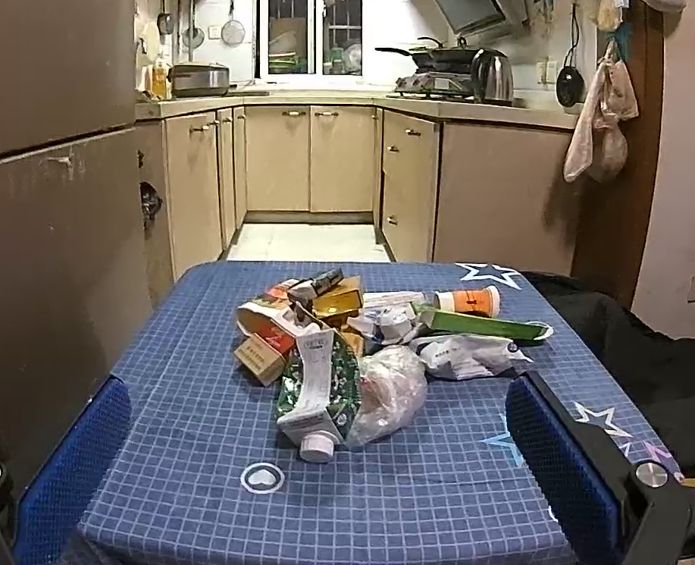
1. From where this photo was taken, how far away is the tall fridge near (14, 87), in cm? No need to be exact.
45
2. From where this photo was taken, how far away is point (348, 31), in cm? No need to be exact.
294
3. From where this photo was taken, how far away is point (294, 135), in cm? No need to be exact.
269
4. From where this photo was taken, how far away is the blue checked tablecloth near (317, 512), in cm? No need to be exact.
33
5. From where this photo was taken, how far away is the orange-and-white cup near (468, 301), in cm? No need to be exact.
58
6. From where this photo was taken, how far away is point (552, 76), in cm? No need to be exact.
152
